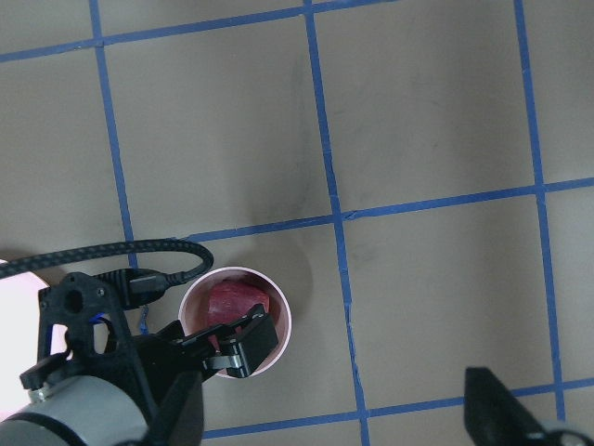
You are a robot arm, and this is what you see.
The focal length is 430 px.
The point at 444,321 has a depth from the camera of 507 millimeters.
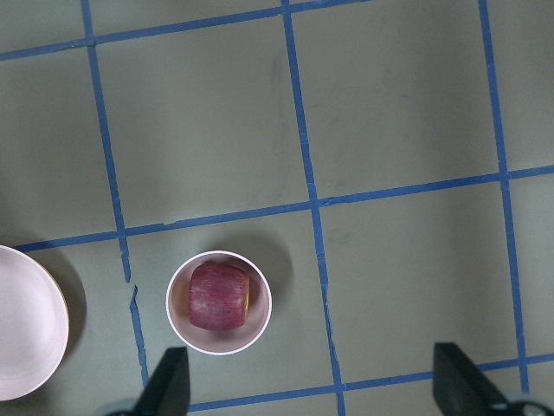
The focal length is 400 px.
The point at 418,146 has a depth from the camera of 493 millimeters.
